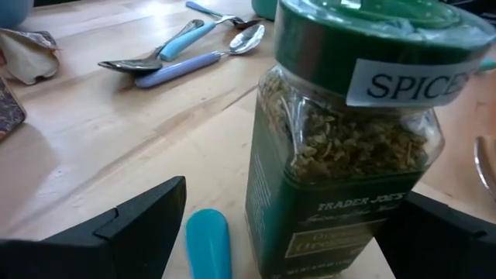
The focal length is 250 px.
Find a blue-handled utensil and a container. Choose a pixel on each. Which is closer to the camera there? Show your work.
Blue-handled utensil: at (207, 229), depth ≈ 12.3 cm
Container: at (380, 59), depth ≈ 4.4 cm
Comparison: 4.4 < 12.3
Closer to the camera: container
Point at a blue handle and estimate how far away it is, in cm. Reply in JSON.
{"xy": [183, 42], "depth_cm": 27.0}
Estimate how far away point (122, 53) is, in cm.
26.3
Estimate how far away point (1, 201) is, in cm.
12.8
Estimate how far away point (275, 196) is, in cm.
6.8
